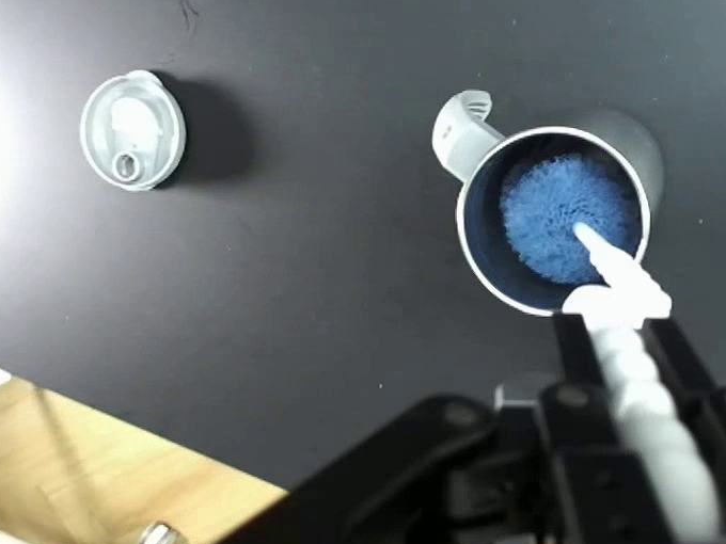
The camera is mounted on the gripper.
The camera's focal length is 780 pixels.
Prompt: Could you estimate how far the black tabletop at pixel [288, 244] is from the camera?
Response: 25.5 inches

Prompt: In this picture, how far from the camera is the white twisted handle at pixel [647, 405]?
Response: 5.1 inches

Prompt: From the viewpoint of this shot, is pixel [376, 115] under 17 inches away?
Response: no

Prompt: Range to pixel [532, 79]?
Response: 21.7 inches

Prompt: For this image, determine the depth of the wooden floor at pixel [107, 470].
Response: 68.1 inches

